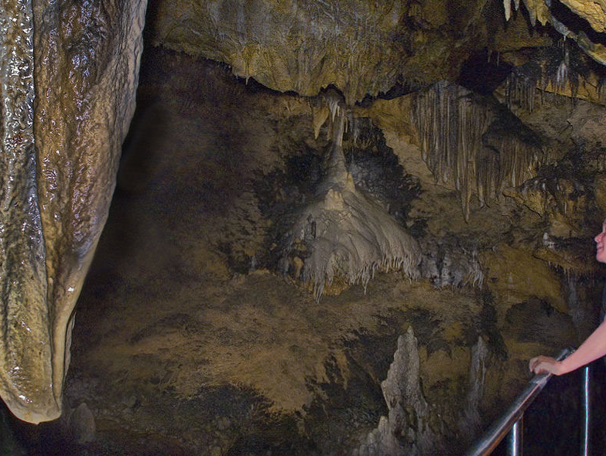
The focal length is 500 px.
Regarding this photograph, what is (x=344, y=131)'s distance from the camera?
201 inches

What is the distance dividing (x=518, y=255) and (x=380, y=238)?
5.63 feet

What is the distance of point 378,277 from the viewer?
5.30 m

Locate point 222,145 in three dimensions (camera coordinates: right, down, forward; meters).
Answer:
(-0.80, -0.81, 5.03)

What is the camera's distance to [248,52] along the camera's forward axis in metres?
3.70

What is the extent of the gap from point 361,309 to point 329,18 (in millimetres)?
3171

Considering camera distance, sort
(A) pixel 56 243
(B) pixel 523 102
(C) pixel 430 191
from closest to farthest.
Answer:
(A) pixel 56 243, (B) pixel 523 102, (C) pixel 430 191

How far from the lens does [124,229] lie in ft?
16.0

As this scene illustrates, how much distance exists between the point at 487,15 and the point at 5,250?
126 inches

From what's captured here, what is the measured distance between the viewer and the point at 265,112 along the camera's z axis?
4932mm

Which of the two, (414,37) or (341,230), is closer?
(414,37)

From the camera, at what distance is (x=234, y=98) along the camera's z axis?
475 cm

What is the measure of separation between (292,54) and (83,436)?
13.0 feet

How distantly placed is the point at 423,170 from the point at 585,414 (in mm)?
3507

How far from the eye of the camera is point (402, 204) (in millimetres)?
5325

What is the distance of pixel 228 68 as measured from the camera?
14.5ft

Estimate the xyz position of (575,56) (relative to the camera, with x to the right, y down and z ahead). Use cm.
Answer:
(199, -125, 371)

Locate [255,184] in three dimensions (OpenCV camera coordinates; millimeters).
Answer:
(-486, -449, 5229)

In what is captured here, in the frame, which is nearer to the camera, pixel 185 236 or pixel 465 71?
pixel 465 71

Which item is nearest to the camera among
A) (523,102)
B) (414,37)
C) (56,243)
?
(56,243)

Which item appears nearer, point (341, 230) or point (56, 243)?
point (56, 243)

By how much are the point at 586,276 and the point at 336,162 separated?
3017mm

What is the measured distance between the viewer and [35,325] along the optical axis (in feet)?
5.02
